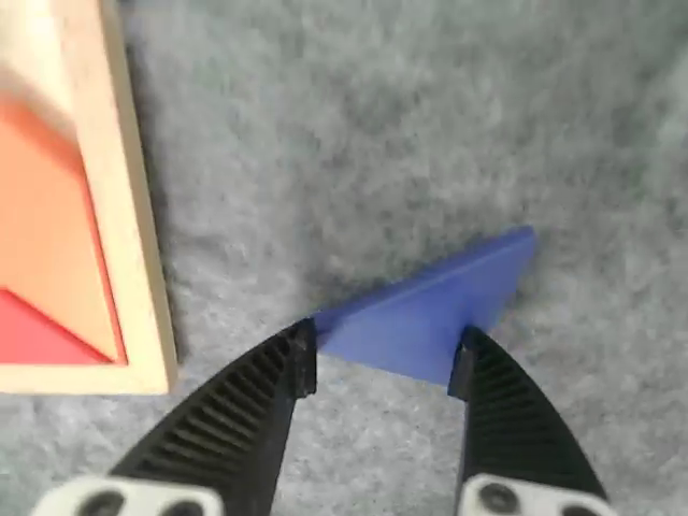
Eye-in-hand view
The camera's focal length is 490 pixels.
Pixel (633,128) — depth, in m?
The distance from the camera to pixel (633,128) is 0.103 m.
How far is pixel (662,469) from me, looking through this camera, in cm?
The distance from the camera to pixel (662,469) is 14.4 cm.
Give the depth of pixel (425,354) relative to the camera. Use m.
Relative to the camera, pixel (425,354) sits at a depth of 0.120 m.
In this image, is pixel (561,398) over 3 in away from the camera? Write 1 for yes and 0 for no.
1
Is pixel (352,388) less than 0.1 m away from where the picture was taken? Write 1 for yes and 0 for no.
0
